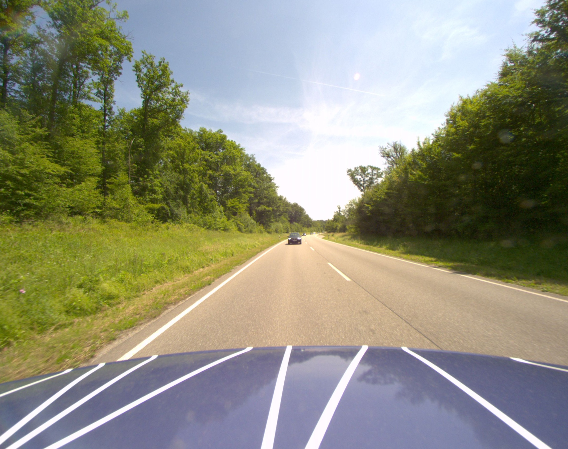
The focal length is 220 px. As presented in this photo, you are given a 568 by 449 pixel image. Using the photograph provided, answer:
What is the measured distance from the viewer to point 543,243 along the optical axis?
429 inches

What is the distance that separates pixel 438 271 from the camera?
8.81 meters

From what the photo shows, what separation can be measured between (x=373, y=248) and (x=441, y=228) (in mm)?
5962

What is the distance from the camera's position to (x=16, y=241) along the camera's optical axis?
765 cm

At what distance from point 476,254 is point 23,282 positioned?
17911 mm

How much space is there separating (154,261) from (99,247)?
8.69ft

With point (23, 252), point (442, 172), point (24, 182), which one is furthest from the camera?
point (442, 172)

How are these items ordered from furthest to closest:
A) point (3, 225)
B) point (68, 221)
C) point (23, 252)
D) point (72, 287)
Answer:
point (68, 221) > point (3, 225) > point (23, 252) > point (72, 287)

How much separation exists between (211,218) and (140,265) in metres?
20.7

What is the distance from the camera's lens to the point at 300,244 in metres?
29.4

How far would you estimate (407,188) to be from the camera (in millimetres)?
22491

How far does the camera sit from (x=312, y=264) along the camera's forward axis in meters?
11.2

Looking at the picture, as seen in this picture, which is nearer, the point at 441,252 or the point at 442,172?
the point at 441,252

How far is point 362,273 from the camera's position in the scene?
860cm

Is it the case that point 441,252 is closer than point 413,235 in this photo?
Yes

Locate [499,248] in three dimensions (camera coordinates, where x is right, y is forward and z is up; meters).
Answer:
(11.83, 11.90, -1.31)

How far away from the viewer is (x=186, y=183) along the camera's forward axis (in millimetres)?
30284

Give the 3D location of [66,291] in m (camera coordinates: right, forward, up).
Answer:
(-5.74, 6.02, -1.79)

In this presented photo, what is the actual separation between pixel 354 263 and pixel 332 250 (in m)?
7.84

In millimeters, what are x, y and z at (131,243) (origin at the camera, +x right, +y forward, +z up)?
(-8339, 12480, -1053)

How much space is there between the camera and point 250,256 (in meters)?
15.9

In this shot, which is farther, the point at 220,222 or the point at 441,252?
the point at 220,222

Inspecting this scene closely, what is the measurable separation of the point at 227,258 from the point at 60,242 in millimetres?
8190
